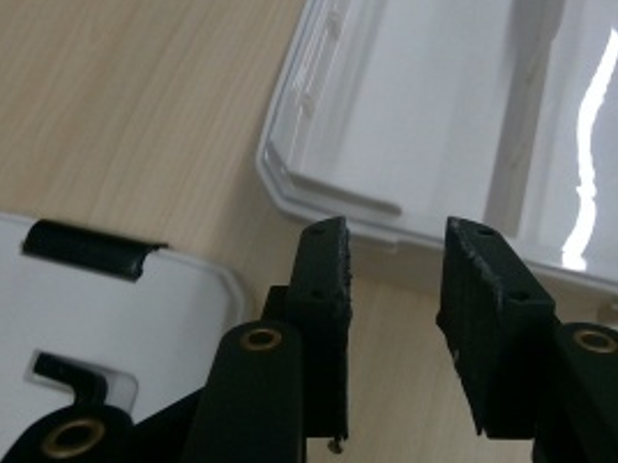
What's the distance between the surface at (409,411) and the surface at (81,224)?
~222 millimeters

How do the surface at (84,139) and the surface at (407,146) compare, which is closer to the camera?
The closer one is the surface at (407,146).

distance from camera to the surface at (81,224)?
The surface at (81,224) sits about 317 millimeters away.

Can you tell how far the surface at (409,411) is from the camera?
Looks like 262 millimeters.

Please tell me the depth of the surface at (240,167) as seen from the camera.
The surface at (240,167) sits about 315 millimeters away.

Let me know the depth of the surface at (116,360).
About 259 millimeters.

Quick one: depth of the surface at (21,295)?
Around 276 millimeters.

